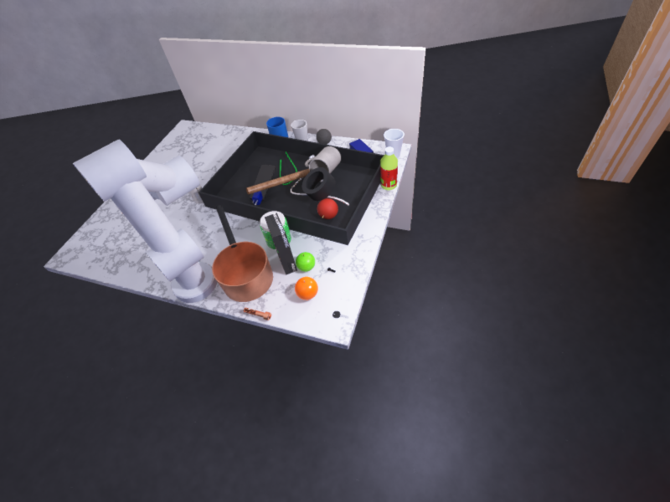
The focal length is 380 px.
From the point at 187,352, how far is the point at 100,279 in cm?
65.3

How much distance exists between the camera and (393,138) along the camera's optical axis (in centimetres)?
151.9

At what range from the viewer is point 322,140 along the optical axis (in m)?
1.594

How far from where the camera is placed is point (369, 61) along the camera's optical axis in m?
1.459

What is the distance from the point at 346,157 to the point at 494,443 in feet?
4.084

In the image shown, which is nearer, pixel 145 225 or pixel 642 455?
pixel 145 225

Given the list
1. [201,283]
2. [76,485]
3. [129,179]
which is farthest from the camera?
[76,485]

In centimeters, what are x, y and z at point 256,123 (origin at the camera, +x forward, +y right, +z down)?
(187.5, -38.8, -63.3)

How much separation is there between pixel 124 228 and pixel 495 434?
5.342 feet

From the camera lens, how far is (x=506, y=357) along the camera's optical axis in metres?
1.640

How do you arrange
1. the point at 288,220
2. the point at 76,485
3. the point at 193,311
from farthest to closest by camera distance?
the point at 193,311
the point at 76,485
the point at 288,220

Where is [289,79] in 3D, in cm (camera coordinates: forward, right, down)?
(162.9, -19.7, -73.8)

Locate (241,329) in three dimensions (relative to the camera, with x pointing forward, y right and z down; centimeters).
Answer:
(185.8, -45.9, 38.5)

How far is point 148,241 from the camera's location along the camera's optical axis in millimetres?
1034

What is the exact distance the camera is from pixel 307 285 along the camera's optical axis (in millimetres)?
1115

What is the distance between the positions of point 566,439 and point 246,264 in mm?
1355

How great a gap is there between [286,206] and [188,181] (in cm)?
38.1

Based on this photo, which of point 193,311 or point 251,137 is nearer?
point 251,137

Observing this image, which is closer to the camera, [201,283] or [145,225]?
[145,225]

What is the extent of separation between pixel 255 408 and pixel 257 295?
701mm

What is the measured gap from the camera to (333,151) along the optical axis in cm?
141.3

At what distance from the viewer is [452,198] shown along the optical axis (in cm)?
225.8

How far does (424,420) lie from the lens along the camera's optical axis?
151.8 centimetres
